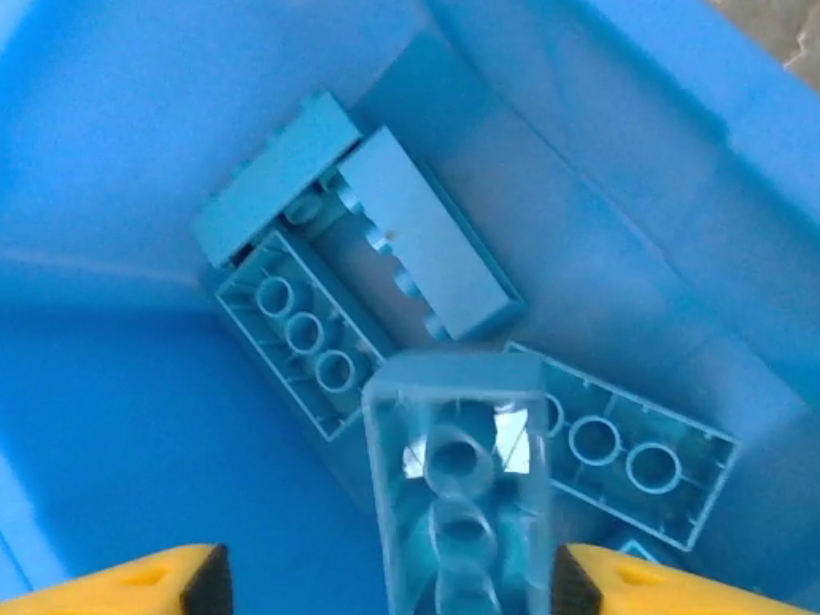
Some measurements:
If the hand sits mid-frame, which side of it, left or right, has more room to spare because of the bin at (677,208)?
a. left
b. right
a.

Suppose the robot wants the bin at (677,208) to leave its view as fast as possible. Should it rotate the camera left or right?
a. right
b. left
b.

